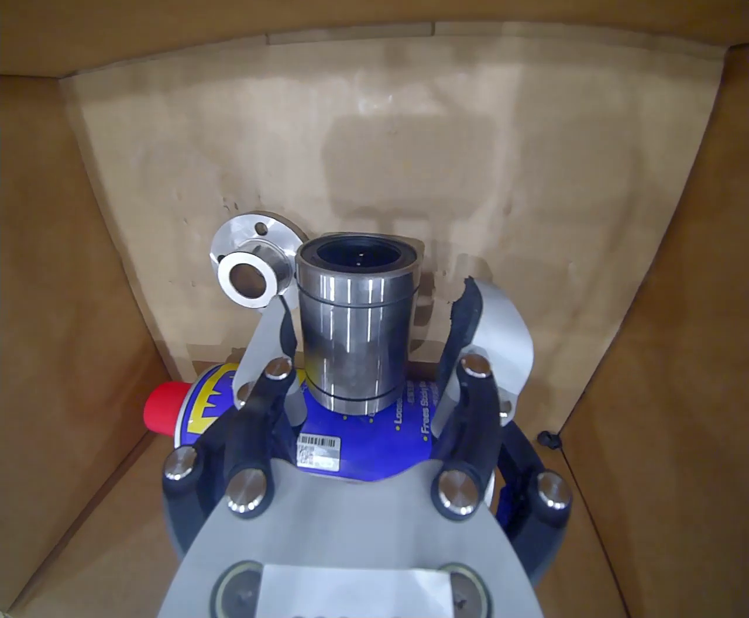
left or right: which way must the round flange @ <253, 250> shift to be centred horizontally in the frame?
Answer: right
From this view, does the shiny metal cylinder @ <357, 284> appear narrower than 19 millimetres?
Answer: No
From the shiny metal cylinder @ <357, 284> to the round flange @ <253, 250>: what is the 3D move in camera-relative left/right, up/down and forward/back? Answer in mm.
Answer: 49 to the left, 18 up, 38 forward
